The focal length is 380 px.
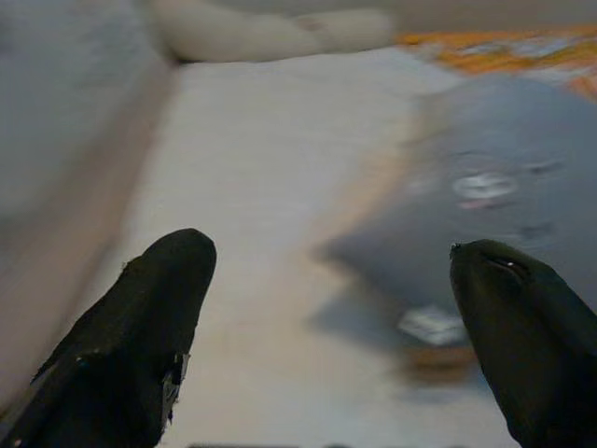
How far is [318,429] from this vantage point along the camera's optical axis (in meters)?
0.263

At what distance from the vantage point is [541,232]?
0.244 m

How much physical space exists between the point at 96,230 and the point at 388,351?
325 millimetres

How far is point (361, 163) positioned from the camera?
21.71 inches

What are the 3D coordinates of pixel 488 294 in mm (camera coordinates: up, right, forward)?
(-15, 40, 82)

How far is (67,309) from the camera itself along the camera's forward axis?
1.076 feet

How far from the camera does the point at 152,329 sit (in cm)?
6.6

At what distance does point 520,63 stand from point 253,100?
674mm

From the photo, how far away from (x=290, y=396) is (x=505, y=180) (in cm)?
21.7

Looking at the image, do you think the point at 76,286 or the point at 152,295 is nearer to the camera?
the point at 152,295

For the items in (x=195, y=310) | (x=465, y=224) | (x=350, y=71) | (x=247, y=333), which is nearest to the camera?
(x=195, y=310)

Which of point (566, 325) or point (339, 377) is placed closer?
point (566, 325)

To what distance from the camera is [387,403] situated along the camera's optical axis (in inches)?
10.90

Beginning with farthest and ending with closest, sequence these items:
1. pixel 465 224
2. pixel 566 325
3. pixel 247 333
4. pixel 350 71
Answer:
1. pixel 350 71
2. pixel 247 333
3. pixel 465 224
4. pixel 566 325

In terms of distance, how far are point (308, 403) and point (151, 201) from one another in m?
0.330

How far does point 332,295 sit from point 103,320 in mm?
293

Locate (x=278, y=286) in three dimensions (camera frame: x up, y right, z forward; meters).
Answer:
(-0.057, -0.023, 0.357)

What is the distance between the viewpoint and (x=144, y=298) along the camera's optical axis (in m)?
0.067

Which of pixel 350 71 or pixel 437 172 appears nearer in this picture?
pixel 437 172

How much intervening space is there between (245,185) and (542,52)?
37.68 inches

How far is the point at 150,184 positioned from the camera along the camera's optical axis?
0.517 metres

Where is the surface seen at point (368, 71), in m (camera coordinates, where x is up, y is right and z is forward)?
(0.369, 0.157, 0.907)

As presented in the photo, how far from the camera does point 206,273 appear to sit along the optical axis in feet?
0.316
